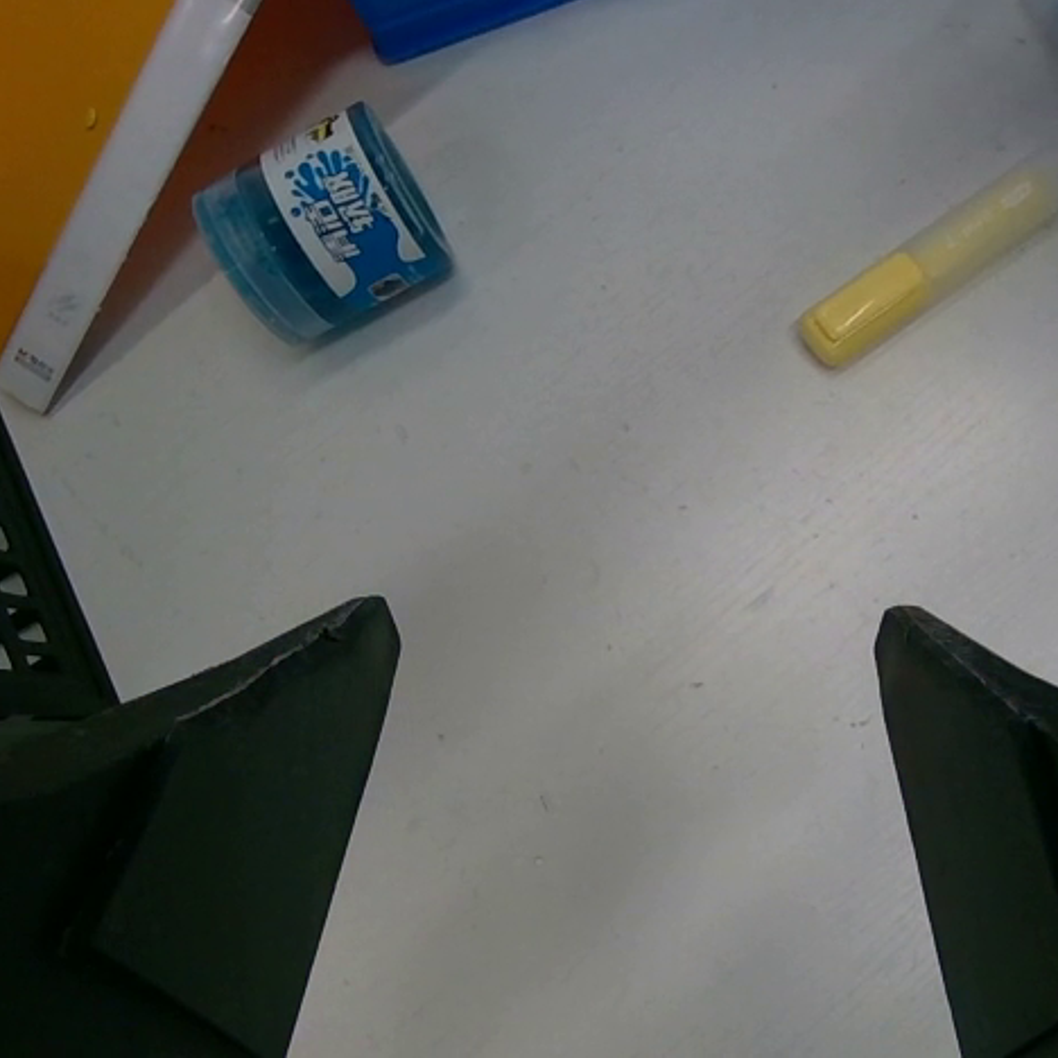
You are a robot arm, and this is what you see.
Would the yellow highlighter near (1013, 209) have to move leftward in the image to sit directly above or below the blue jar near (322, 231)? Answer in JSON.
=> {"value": "yes"}
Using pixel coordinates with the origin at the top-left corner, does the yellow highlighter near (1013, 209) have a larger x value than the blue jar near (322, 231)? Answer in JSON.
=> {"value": "yes"}
